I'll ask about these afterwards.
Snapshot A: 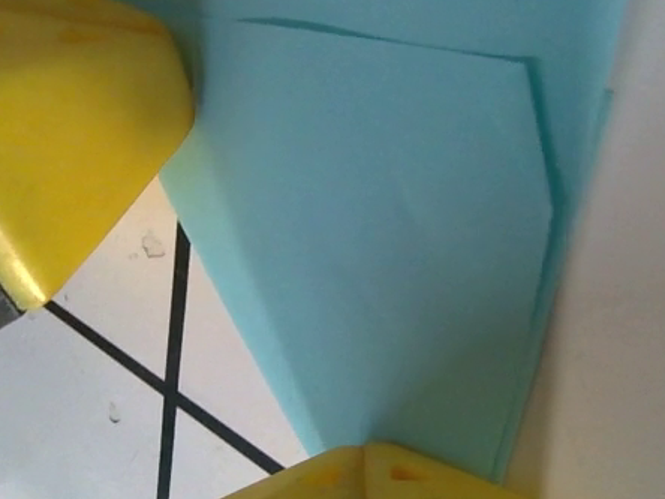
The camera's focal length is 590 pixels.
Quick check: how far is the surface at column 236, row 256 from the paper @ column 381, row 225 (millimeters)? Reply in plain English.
About 30 mm apart.
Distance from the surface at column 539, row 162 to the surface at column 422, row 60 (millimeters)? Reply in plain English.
Estimated: 19 mm.
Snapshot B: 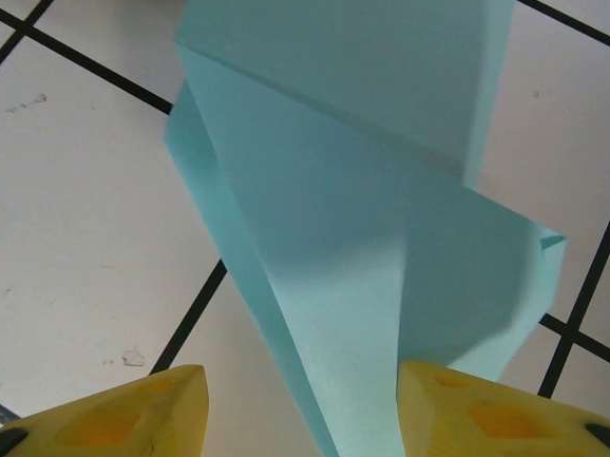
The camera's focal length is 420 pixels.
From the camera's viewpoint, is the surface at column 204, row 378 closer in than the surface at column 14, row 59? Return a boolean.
true
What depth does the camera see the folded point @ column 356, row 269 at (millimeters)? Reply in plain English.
114 mm.
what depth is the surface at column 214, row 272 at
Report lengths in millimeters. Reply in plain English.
I'd estimate 123 mm.
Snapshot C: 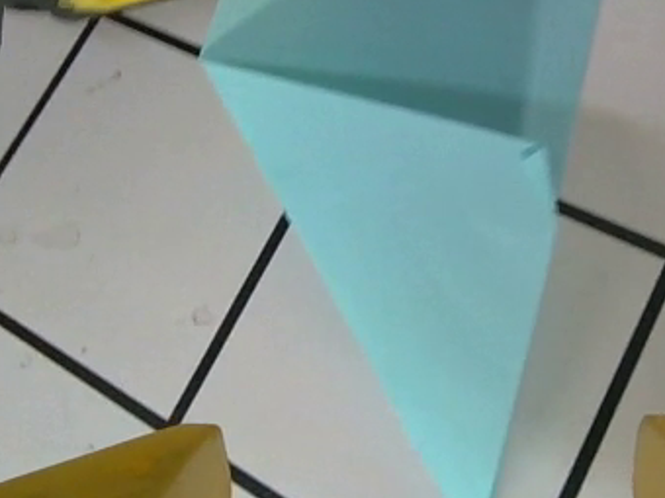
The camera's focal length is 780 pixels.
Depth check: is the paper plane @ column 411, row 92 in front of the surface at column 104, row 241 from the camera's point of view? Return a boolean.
true
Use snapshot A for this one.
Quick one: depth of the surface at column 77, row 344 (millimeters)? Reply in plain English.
Maybe 140 mm.
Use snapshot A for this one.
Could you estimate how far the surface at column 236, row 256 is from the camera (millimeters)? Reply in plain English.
About 101 mm from the camera.
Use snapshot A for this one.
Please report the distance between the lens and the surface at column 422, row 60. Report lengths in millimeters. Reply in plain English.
Estimated at 73 mm.
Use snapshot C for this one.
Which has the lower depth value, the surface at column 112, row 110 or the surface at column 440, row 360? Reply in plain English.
The surface at column 440, row 360 is nearer.
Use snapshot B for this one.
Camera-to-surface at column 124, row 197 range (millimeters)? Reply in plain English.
Maybe 126 mm.
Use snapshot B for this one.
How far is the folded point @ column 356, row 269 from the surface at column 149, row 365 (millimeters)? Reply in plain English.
About 64 mm.
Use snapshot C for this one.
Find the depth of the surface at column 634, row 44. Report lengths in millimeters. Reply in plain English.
I'd say 200 mm.
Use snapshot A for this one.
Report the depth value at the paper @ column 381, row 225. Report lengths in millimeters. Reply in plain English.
Looks like 83 mm.
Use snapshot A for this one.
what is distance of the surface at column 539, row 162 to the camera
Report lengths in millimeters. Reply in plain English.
Roughly 68 mm.
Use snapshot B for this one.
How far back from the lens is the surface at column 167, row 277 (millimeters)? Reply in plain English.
122 mm, roughly.
